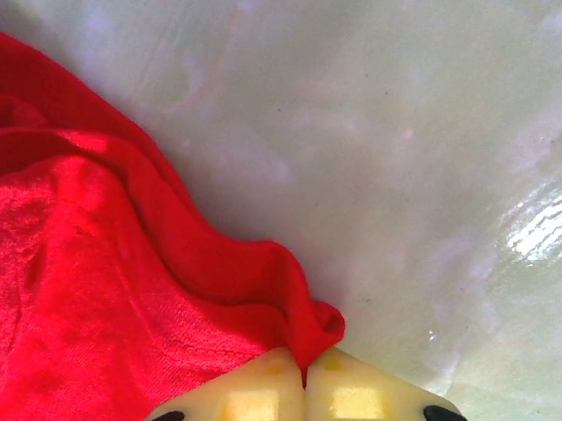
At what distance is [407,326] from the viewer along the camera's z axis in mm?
86

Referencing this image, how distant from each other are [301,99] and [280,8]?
1.7cm

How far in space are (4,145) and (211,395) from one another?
75 mm

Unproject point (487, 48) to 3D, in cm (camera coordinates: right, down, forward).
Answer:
(3.6, -2.9, 6.6)

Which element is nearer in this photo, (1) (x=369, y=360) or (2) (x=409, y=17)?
(2) (x=409, y=17)

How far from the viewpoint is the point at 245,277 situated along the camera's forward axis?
0.296ft

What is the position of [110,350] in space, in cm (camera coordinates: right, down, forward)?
(-4.7, 3.9, 10.8)

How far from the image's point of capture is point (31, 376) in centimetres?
11.7

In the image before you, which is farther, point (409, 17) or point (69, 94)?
point (69, 94)

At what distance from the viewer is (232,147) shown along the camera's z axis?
3.30 inches

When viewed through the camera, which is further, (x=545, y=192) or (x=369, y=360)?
(x=369, y=360)

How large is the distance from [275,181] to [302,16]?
33 millimetres

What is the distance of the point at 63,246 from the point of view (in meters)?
0.101

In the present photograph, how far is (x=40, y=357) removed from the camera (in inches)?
4.48

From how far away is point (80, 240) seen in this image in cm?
10.0

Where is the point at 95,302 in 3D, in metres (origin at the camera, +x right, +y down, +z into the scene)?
(-0.049, 0.025, 0.105)

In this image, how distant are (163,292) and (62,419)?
64mm

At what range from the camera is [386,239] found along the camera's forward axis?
0.266 feet

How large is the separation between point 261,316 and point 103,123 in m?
0.057

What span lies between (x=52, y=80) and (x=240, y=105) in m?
0.045

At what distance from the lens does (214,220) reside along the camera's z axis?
0.296 ft
